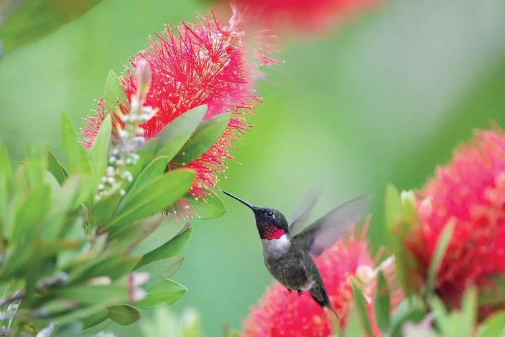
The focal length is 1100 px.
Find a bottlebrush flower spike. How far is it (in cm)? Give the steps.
Location: (194, 85)
Edges: (180, 208), (233, 16)
Apparent span = sqrt((233 - 180)**2 + (208 - 16)**2) = 199 px
True span ~ 7.6 cm
Depth = focal length * true span / apparent span = 1100 * 7.6 / 199 = 42.0 cm
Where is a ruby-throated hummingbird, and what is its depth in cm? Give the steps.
Location: (302, 243)
Edges: (267, 267), (367, 197)
Apparent span = sqrt((367 - 267)**2 + (267 - 197)**2) = 122 px
True span ~ 5.7 cm
Depth = focal length * true span / apparent span = 1100 * 5.7 / 122 = 51.4 cm
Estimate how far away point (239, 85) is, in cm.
42.1
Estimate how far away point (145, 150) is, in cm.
37.8
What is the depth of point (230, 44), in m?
0.424
